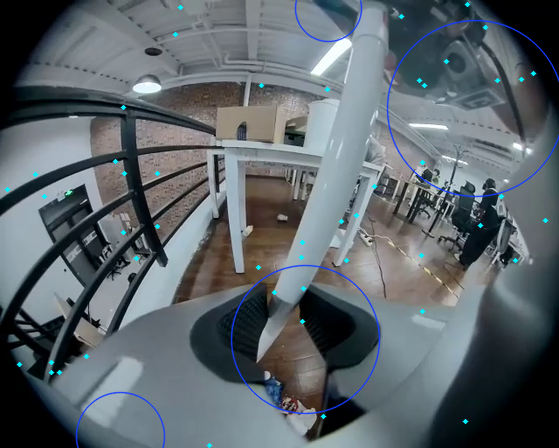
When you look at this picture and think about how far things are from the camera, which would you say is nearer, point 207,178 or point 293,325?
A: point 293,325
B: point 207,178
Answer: A
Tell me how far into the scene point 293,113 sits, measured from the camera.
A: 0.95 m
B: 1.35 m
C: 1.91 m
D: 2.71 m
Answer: D
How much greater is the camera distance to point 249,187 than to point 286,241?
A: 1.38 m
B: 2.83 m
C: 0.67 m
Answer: A
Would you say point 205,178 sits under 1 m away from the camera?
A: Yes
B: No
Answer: B
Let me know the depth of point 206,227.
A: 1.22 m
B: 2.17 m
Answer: A
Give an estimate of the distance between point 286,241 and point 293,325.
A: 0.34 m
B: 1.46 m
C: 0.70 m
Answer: C
